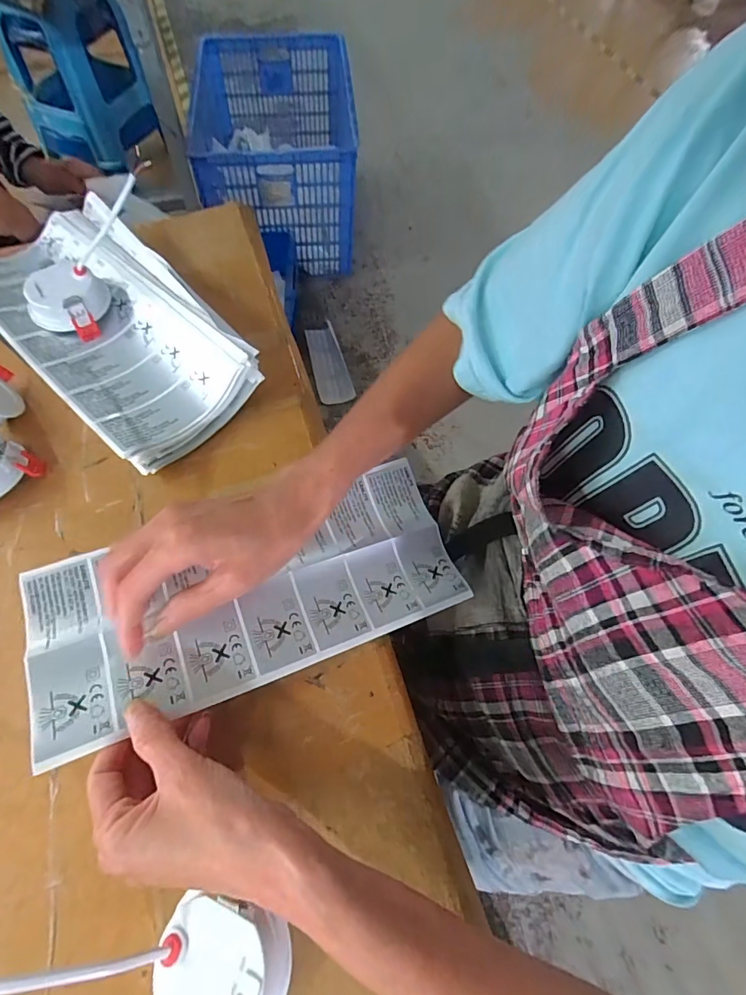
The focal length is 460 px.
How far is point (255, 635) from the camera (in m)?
0.316
